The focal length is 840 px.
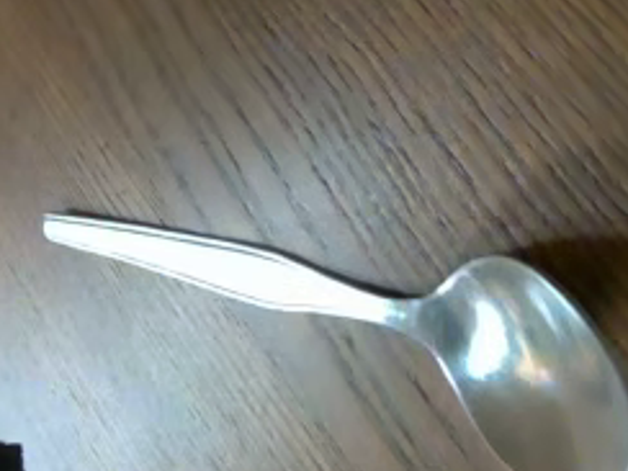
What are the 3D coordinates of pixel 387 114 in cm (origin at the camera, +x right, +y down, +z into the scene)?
(1.1, -1.8, 12.1)

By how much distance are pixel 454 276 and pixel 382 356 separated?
0.076 ft

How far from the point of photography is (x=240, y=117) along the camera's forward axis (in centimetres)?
14.3

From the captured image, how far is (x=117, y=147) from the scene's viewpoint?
16.9 cm

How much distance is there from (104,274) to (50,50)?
49mm

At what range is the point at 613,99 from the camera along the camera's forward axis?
9.7cm

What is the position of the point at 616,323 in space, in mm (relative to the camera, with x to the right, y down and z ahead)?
(38, 11, 103)

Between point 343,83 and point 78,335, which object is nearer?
point 343,83

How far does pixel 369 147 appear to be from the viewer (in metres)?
0.125

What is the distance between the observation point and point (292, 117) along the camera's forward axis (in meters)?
0.134

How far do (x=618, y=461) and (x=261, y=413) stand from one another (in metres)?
0.071

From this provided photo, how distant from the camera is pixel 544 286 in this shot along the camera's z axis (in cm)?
10.0

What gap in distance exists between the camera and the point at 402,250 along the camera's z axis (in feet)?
0.406

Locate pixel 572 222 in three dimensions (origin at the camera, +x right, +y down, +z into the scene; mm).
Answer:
(33, -2, 104)

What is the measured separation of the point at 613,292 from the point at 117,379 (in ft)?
0.381

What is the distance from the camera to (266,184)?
0.141 metres

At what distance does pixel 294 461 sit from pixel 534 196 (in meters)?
0.069

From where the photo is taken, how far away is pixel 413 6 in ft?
0.377
